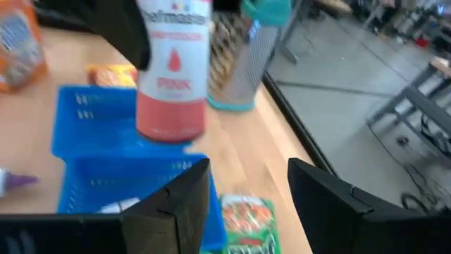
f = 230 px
(1) If the metal grater at pixel (243, 41) were shoved straight away from the pink candy-colour bottle at pixel (173, 81), which way would it slide in the camera's view, left or right?
Solution: Right
(2) Suppose both were swapped for identical balls at the same spots. Which ball would appear larger, the pink candy-colour bottle at pixel (173, 81) or the metal grater at pixel (243, 41)?
Solution: The pink candy-colour bottle
(3) Would the pink candy-colour bottle at pixel (173, 81) need a longer hook than the metal grater at pixel (243, 41) to pull it in to the camera?
Solution: No
(4) To push the pink candy-colour bottle at pixel (173, 81) closer to the metal grater at pixel (243, 41), which way in the camera image should the gripper shove it, right or left?
Solution: Right
